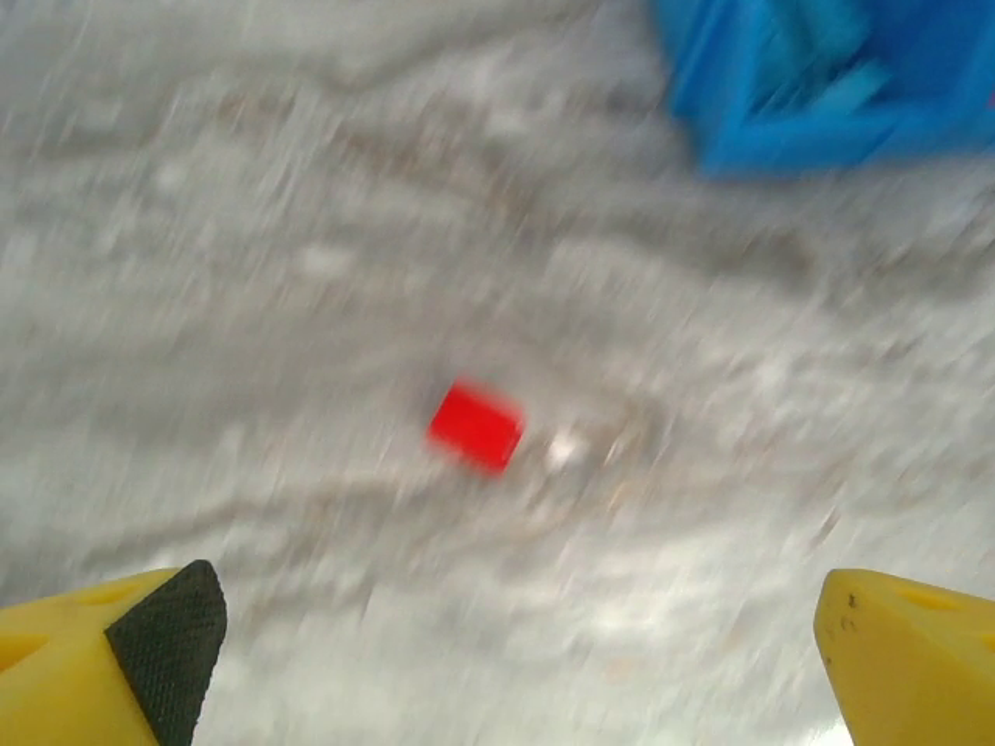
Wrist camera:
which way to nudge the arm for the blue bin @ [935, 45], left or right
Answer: From what I can see, right.
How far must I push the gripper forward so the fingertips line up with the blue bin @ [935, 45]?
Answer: 34.0cm ahead.
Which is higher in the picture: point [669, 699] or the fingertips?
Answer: The fingertips are higher in the picture.
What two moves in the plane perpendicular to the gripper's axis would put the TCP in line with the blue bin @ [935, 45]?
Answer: It's 24.9cm right and 9.3cm up in the gripper's frame.
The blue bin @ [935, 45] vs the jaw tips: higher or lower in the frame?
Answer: The blue bin @ [935, 45] is higher in the frame.
